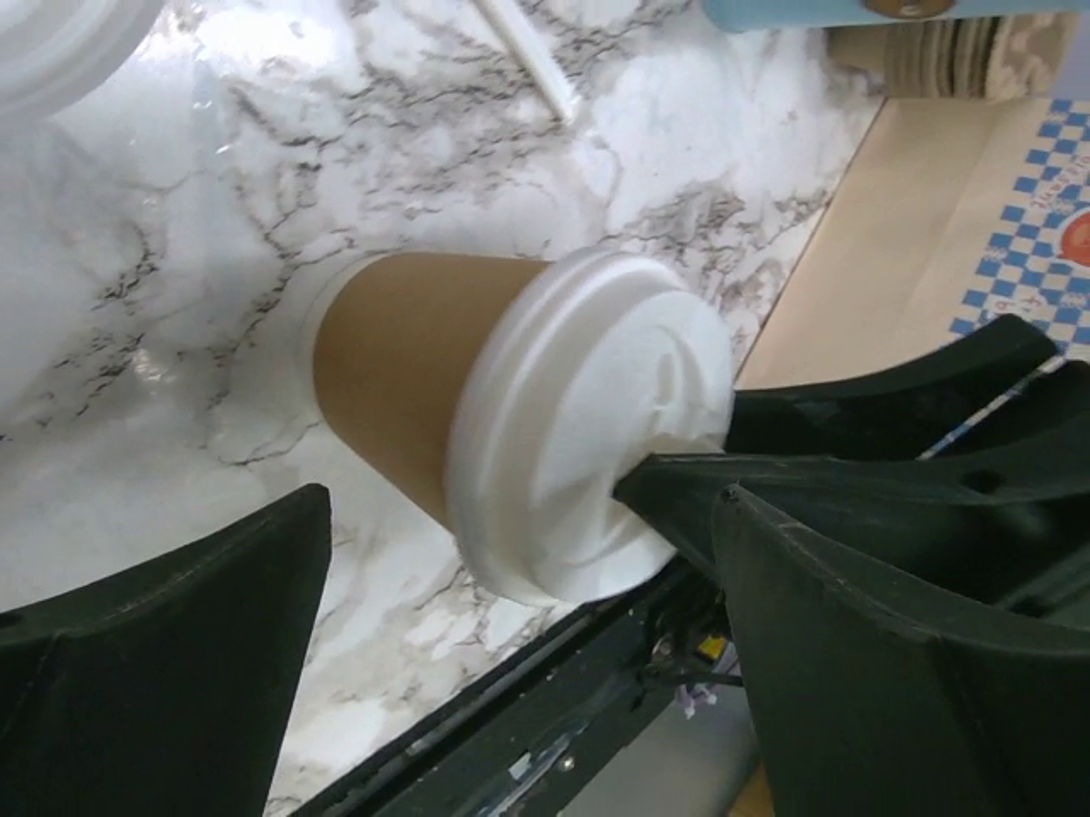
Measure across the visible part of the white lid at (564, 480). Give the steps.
True span: about 8.1 cm
Endpoints: (512, 597), (661, 265)
Span in pixels = sqrt((661 - 512)^2 + (597 - 265)^2) = 364 px
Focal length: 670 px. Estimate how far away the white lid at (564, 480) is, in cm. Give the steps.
Depth = focal length * true span / span in pixels = 670 * 8.1 / 364 = 14.9 cm
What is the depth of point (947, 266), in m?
0.42
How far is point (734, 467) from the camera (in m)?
0.16
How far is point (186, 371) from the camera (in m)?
0.17
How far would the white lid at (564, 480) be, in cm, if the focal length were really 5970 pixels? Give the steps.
Depth = focal length * true span / span in pixels = 5970 * 8.1 / 364 = 132.8 cm
